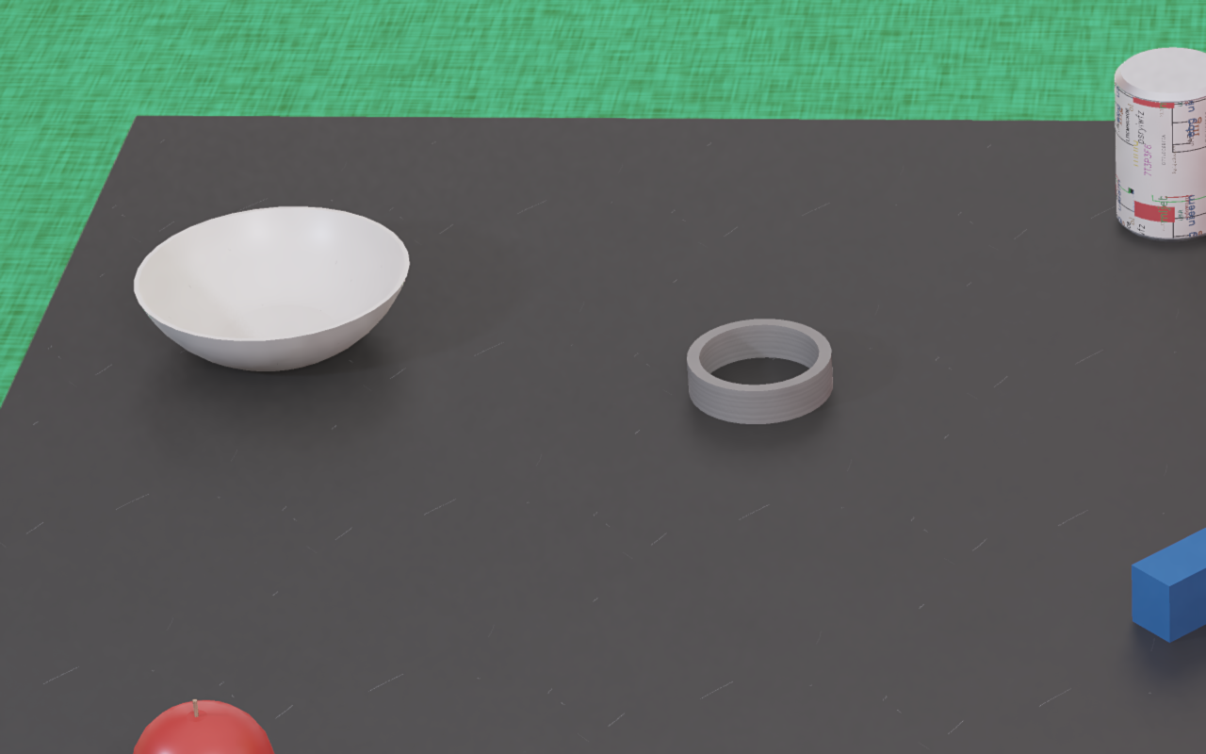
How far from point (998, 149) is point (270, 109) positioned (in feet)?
6.653

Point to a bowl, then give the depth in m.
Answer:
[272, 286], 3.317 m

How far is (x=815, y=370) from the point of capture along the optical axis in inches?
123.89

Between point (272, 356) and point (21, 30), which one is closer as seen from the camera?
point (272, 356)

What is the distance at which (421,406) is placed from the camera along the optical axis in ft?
10.457

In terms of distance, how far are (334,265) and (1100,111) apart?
6.750 feet

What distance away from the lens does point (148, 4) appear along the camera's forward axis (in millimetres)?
5610

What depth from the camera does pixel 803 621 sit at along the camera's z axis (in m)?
2.943

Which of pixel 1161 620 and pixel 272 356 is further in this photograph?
pixel 272 356

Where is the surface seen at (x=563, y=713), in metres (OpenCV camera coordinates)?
(-0.022, 0.193, 2.876)

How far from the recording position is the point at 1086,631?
9.560 feet

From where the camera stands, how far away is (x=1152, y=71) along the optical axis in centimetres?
328.5

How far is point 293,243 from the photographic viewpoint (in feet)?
10.908

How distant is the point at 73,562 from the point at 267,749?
0.328m

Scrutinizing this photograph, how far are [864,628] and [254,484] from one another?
420 millimetres

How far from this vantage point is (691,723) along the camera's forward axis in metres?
2.858

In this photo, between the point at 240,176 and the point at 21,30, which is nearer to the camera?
the point at 240,176

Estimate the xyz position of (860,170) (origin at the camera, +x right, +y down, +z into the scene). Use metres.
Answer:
(0.176, -0.141, 3.427)
